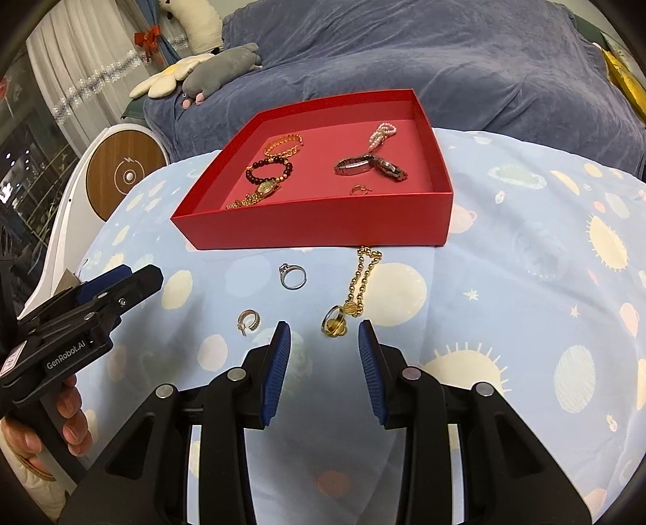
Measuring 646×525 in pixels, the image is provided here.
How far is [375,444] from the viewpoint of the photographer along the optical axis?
0.363ft

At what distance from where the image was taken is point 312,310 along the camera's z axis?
0.173 metres

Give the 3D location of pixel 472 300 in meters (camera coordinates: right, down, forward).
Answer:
(0.101, 0.025, 0.144)

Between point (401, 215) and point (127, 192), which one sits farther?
point (127, 192)

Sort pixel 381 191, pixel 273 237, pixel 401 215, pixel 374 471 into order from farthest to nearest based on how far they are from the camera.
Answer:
pixel 381 191
pixel 273 237
pixel 401 215
pixel 374 471

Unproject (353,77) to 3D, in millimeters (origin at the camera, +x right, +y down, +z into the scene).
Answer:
(91, -564, 602)

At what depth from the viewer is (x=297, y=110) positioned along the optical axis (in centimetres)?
32.5

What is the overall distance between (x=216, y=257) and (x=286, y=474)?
0.650 ft

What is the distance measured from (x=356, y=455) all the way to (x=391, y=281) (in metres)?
0.118

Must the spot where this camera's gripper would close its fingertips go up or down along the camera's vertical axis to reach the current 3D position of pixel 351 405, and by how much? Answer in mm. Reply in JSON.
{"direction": "down", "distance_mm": 48}

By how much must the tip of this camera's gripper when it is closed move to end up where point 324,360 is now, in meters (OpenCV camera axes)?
(0.000, 0.026, 0.020)

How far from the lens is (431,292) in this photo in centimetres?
15.7

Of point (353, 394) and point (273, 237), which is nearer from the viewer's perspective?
point (353, 394)

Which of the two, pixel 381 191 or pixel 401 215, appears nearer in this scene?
pixel 401 215

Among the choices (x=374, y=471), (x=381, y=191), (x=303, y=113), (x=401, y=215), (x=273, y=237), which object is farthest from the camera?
(x=303, y=113)

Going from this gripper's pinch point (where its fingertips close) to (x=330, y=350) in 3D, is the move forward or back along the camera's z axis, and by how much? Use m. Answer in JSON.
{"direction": "forward", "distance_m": 0.024}

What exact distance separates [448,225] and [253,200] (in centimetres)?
20.1

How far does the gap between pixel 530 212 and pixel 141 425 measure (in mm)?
280

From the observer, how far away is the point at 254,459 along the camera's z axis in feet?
0.382

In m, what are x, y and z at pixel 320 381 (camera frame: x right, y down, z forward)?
(-0.001, 0.074, 0.142)

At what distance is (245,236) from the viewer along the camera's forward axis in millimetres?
208

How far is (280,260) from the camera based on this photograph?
207 millimetres

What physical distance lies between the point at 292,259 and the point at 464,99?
0.706m

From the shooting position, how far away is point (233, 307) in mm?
191

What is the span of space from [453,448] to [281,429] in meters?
0.102

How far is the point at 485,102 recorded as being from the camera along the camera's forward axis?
0.489m

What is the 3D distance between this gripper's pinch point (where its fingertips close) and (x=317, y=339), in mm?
34
